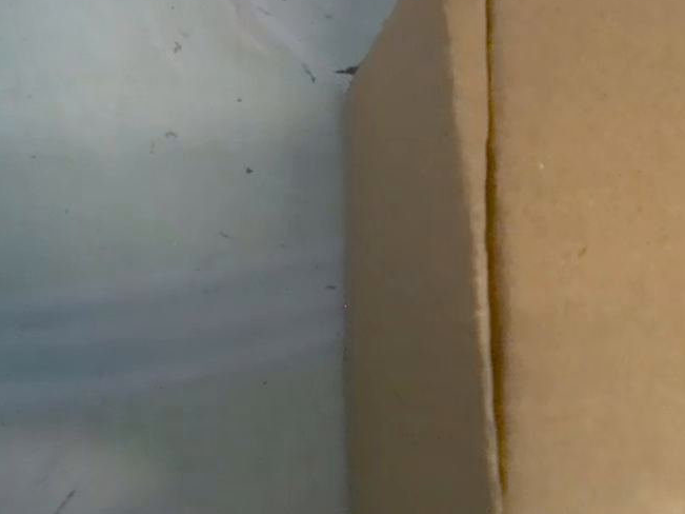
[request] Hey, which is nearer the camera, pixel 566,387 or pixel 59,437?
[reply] Pixel 566,387.
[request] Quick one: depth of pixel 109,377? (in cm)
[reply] About 13.1 centimeters.
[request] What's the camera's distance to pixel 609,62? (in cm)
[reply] About 9.8 centimeters.
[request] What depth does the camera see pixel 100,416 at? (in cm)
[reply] About 12.9 centimeters.
